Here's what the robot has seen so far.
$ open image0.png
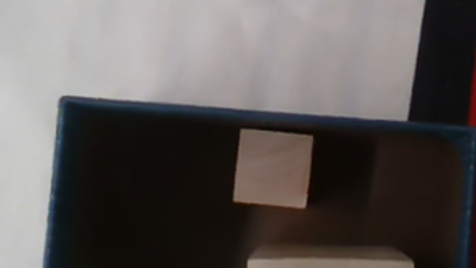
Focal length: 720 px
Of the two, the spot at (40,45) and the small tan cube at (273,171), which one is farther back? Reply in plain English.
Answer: Looks like the spot at (40,45).
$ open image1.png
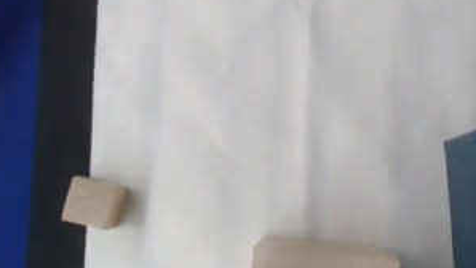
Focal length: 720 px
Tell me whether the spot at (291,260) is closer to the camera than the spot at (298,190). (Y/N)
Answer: Y
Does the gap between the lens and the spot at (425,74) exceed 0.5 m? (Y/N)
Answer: N
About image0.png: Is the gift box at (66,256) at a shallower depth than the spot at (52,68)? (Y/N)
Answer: Y
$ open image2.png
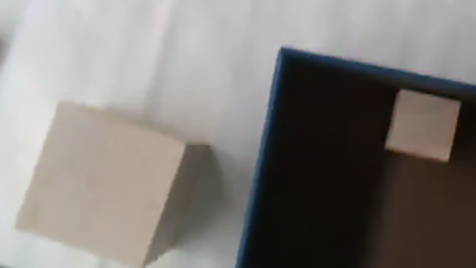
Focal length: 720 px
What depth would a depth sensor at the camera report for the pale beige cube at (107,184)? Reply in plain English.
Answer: About 0.327 m from the camera.
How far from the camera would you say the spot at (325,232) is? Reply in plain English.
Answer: Approximately 0.370 m.
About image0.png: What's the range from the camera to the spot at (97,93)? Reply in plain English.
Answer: Roughly 0.333 m.
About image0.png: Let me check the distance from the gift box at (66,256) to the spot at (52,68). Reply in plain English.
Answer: Approximately 0.100 m.
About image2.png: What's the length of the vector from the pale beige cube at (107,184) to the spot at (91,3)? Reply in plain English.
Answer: That's roughly 0.110 m.
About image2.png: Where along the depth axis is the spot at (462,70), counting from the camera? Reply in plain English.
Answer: The depth is 0.366 m.
